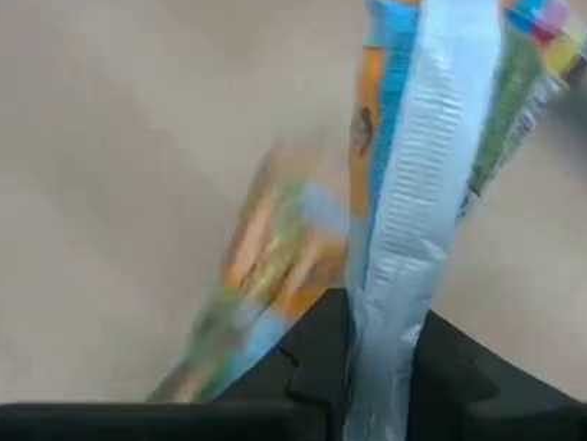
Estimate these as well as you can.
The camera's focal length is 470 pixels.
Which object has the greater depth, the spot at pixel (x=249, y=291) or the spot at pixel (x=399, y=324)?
The spot at pixel (x=249, y=291)

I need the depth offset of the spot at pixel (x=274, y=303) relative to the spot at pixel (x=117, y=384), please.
-25 mm

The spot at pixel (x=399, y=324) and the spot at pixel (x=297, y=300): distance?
62 mm

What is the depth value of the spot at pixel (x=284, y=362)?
69 mm

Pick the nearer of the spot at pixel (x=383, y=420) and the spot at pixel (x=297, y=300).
The spot at pixel (x=383, y=420)

